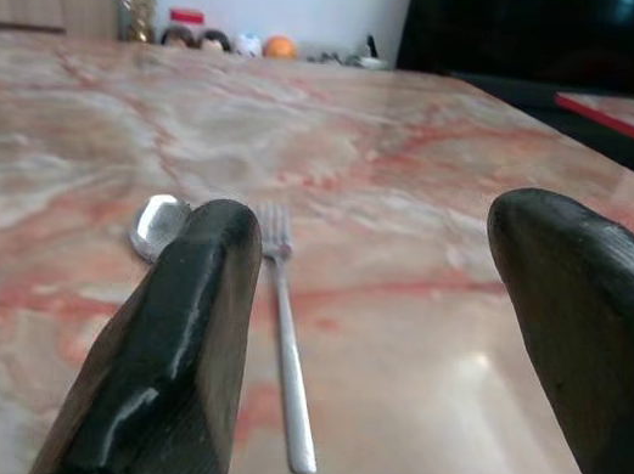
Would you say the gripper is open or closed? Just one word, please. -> Open
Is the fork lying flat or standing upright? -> The fork is lying flat on the marbled surface.
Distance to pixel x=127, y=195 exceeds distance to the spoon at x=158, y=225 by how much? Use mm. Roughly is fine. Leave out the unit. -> 60
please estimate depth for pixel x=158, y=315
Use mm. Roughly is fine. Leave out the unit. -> 61
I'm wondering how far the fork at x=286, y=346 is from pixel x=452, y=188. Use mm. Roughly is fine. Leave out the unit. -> 273
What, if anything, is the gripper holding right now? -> The gripper isn't holding anything.
